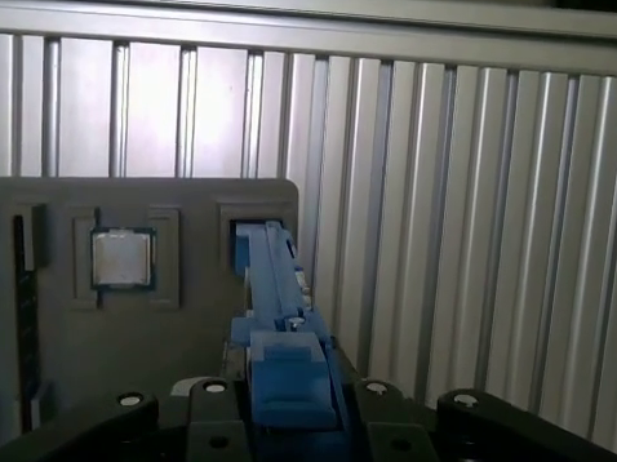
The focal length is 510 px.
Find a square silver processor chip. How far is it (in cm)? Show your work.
Location: (120, 249)
Edges: (93, 258), (151, 258)
Apparent size = 151 - 93 = 58 px
Physical size: about 3.2 cm
Distance from the camera = focal length * physical size / apparent size = 510 * 3.2 / 58 = 28.1 cm
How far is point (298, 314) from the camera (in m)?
0.17
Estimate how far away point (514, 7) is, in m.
0.30
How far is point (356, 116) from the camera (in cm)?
30.6
